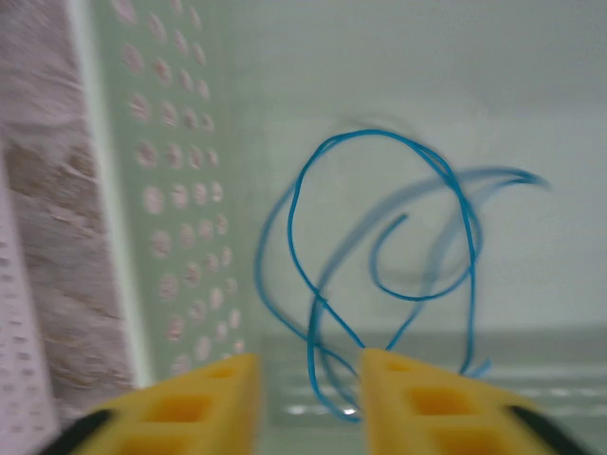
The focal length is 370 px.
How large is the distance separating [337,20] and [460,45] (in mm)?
54

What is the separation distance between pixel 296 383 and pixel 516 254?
0.412 feet

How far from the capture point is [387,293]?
17.8 centimetres

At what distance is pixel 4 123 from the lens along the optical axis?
203mm

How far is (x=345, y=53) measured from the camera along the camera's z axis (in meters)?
0.165

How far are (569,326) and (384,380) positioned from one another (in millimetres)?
140

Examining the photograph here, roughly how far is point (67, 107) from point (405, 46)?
17.5 cm

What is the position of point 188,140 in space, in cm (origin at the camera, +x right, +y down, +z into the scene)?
(-4.5, -3.4, 14.3)

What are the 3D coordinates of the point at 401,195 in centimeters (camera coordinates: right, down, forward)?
(4.4, -1.5, 17.0)

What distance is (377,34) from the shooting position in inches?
6.36

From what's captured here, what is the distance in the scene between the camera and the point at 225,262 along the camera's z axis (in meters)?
0.166

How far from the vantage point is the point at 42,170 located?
0.204 meters

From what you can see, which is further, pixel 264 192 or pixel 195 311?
pixel 264 192

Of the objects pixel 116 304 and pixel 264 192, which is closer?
pixel 264 192

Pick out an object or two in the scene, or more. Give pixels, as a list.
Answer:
- blue cable (379, 237)

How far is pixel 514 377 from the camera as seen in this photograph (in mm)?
174

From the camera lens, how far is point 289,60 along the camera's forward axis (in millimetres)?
170
